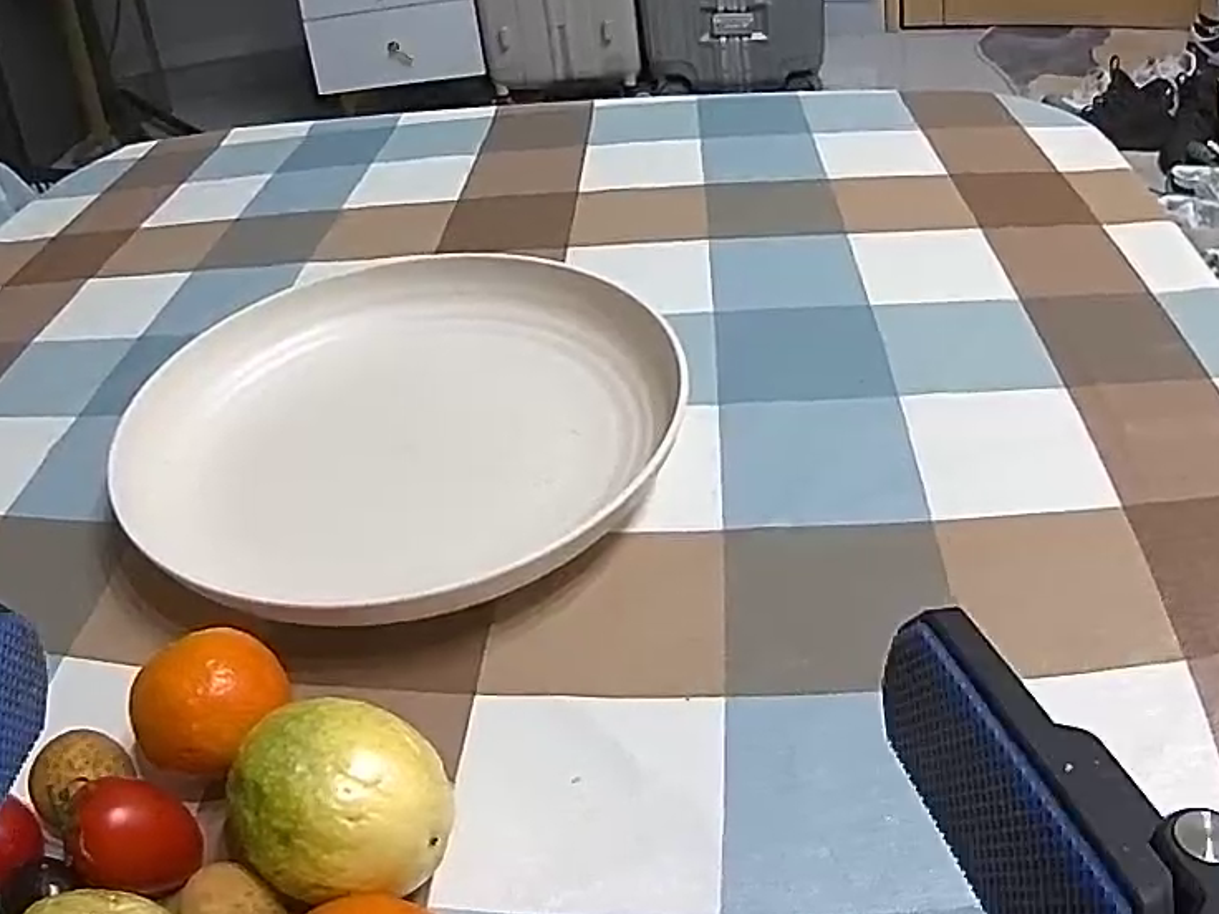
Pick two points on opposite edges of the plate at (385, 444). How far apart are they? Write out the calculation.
Physical size ≈ 21.7 cm
Edge pixels: (121, 523), (683, 356)
Size in pixels = √((683 - 121)² + (523 - 356)²) = 586 px
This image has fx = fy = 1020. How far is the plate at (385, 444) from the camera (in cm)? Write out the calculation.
Distance from the camera = focal length × physical size / size in pixels = 1020 × 21.7 / 586 = 37.8 cm
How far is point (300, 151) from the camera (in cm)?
71.4
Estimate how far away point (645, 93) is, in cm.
227.9
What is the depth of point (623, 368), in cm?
40.3
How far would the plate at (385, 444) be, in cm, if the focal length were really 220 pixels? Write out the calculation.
Distance from the camera = focal length × physical size / size in pixels = 220 × 21.7 / 586 = 8.1 cm
